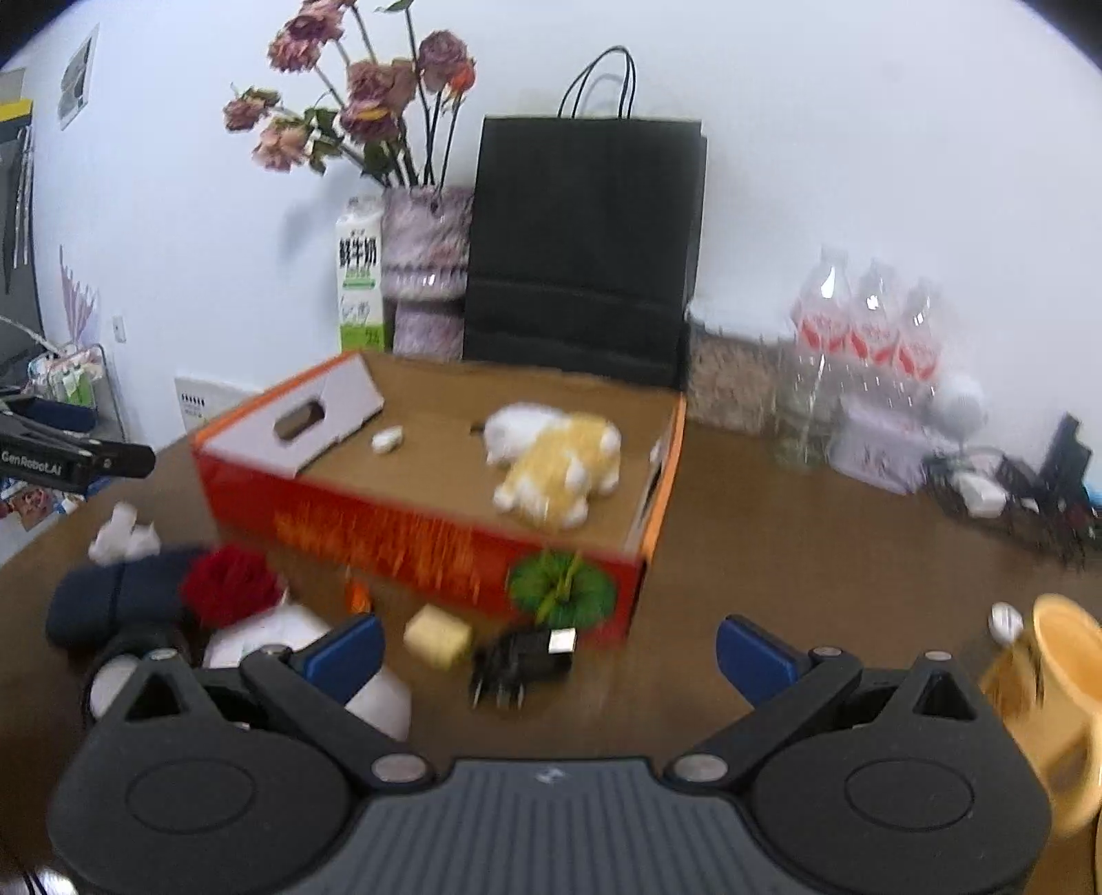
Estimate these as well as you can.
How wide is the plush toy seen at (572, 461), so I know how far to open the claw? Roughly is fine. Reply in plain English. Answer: It's about 0.05m across.
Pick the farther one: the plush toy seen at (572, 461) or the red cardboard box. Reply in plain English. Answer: That's the plush toy.
